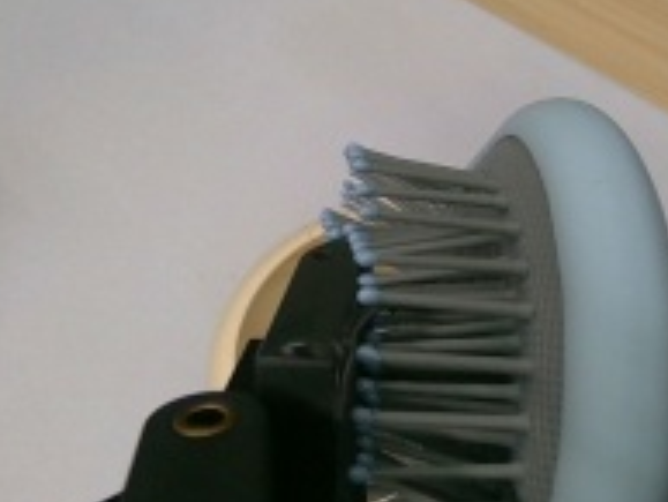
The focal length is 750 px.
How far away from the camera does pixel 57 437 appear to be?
32.9cm

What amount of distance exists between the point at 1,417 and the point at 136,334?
65 mm

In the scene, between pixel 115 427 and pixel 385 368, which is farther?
pixel 115 427

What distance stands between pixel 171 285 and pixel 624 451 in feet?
0.98

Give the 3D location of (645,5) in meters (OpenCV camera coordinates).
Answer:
(0.172, -0.136, 0.395)

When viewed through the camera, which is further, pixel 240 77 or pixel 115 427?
pixel 240 77

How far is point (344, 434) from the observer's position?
0.256ft

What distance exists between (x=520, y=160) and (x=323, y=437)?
4.3cm

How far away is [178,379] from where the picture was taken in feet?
1.08

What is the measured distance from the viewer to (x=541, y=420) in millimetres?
81

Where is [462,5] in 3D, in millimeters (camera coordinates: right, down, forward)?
(70, -133, 399)

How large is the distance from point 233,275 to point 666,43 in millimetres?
254

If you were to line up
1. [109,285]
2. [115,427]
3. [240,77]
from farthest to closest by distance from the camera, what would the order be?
1. [240,77]
2. [109,285]
3. [115,427]

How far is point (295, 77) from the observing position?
40.1 cm

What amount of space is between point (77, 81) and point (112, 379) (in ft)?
0.61

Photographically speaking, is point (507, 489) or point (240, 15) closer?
point (507, 489)

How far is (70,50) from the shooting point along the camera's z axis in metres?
0.45

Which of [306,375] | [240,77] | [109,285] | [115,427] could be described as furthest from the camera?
[240,77]

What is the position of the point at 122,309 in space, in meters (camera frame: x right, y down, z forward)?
(-0.094, 0.027, 0.353)

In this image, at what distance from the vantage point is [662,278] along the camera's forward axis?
0.08m

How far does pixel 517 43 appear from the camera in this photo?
377mm

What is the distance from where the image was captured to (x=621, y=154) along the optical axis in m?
0.09

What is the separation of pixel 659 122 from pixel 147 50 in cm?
28.0
